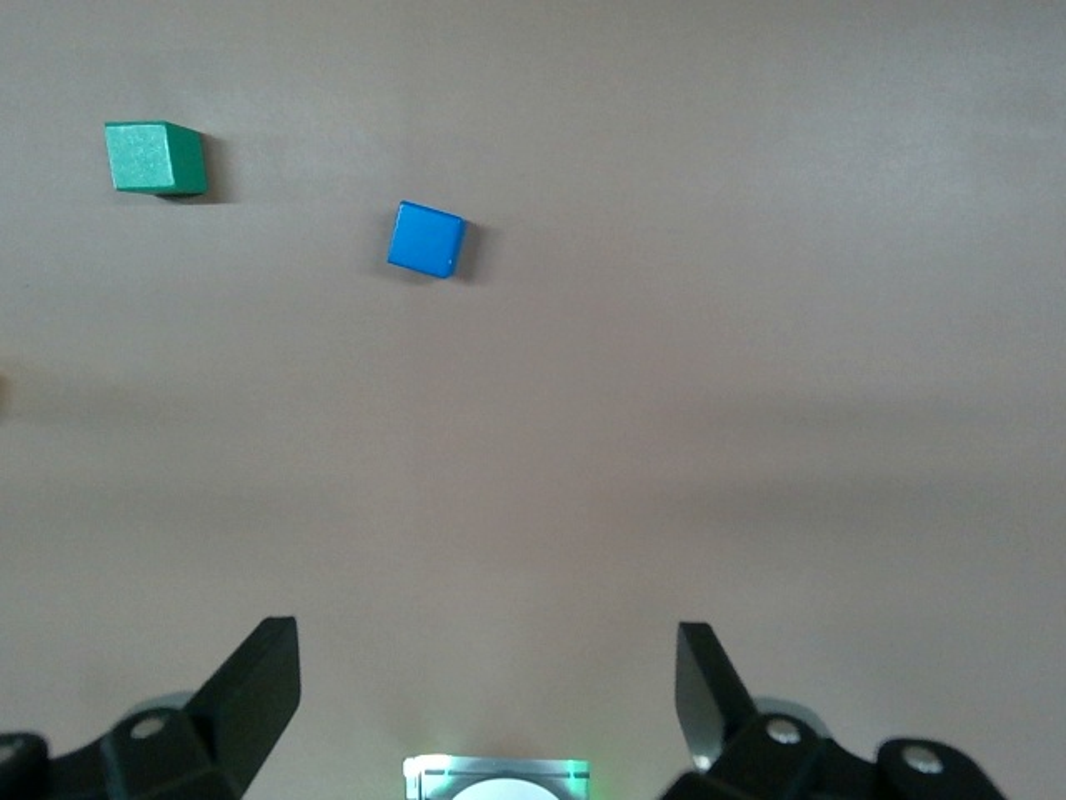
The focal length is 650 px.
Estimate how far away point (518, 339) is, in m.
0.575
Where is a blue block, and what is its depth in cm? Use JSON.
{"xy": [427, 234], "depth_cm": 50.5}
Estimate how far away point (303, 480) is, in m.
0.606
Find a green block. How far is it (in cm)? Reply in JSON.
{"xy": [157, 157], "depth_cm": 49.6}
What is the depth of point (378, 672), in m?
0.653
